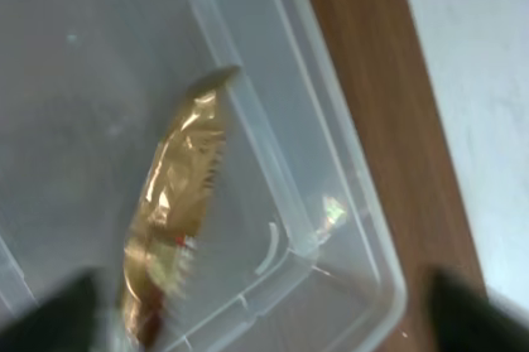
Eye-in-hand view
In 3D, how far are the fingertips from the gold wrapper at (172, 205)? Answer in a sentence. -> From the end effector fingertips to the gold wrapper at (172, 205) it is 0.187 m.
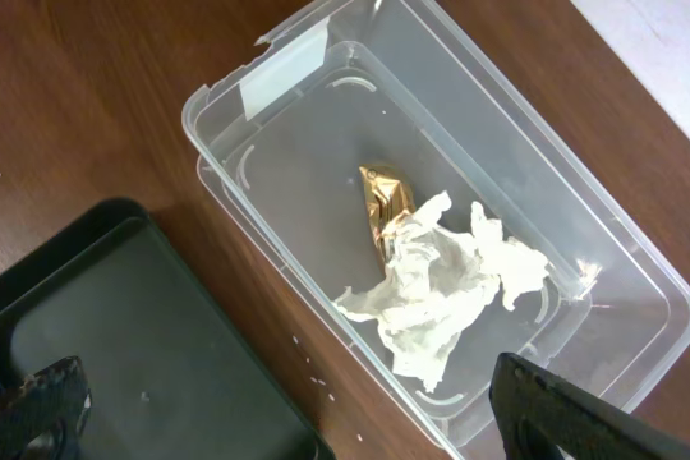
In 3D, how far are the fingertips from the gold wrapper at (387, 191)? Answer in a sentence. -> From the end effector fingertips to the gold wrapper at (387, 191) it is 0.256 m.
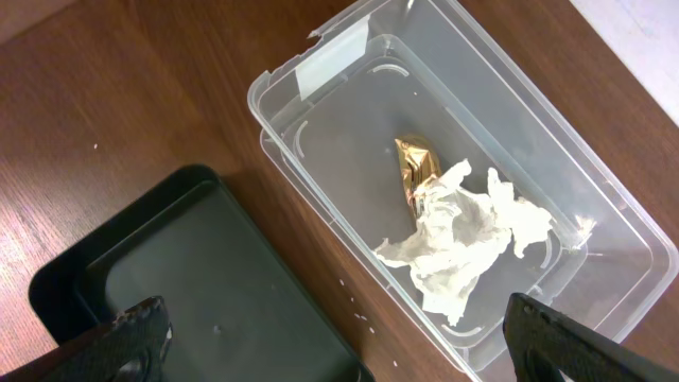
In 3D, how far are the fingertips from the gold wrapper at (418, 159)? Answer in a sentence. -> From the end effector fingertips to the gold wrapper at (418, 159) it is 0.258 m.
